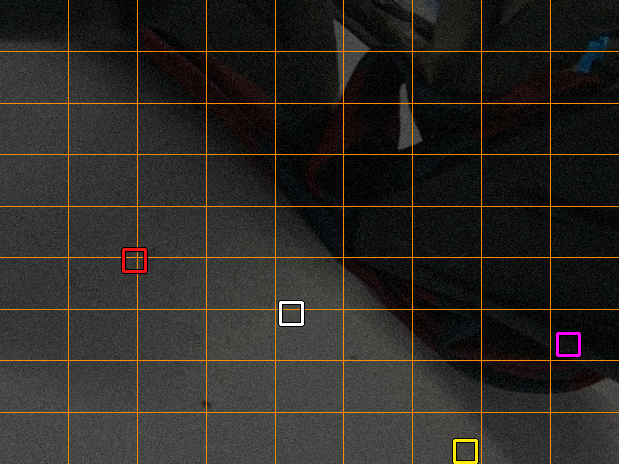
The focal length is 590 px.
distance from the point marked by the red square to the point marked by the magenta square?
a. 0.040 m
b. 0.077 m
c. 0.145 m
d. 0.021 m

b

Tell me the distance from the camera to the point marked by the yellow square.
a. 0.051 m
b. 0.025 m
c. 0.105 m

c

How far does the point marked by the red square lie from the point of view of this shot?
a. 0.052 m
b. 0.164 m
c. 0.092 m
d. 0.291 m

c

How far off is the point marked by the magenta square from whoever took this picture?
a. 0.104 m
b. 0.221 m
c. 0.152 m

a

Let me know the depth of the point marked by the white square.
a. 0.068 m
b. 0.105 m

b

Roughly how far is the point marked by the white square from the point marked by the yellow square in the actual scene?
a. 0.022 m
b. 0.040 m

b

